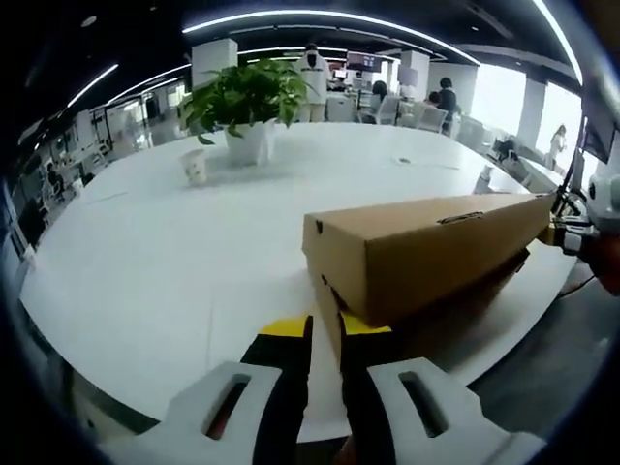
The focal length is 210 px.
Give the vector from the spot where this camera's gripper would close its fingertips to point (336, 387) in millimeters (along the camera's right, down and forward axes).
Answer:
(21, 112, 34)

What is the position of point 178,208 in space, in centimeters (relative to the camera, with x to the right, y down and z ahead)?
(-31.7, -3.6, 38.7)

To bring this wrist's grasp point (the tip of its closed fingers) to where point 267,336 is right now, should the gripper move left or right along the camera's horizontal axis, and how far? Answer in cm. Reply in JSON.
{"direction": "left", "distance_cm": 2.1}

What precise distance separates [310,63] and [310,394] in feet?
9.62

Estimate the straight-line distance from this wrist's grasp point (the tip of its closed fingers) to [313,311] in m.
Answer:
0.12

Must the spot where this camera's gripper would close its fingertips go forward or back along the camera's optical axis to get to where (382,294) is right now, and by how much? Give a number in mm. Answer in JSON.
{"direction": "back", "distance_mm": 38}

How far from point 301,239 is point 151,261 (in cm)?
27.6

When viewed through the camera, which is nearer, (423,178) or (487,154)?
(423,178)

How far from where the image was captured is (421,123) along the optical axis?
2571 mm

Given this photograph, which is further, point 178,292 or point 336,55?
point 336,55

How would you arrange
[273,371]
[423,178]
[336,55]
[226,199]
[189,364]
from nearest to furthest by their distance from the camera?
[273,371] < [189,364] < [226,199] < [423,178] < [336,55]

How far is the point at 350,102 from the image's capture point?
2799 mm

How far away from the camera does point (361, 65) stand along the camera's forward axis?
2.58 meters

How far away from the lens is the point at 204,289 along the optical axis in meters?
0.24

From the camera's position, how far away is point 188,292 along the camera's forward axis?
235mm

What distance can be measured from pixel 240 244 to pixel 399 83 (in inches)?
160.23

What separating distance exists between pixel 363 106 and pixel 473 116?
342.4cm

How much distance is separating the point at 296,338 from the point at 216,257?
254 mm

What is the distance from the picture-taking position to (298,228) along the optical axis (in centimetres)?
34.6

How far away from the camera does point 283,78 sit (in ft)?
1.48

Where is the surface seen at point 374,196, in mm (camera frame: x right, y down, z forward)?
(121, -62, 432)

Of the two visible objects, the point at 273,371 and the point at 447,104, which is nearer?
the point at 273,371

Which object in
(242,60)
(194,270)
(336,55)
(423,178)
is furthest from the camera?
(336,55)

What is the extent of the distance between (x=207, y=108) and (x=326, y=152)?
393 mm

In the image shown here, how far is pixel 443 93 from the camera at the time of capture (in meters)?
2.40

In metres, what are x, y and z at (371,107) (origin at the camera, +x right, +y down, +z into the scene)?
(0.786, -1.751, 2.631)

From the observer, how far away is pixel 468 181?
545 mm
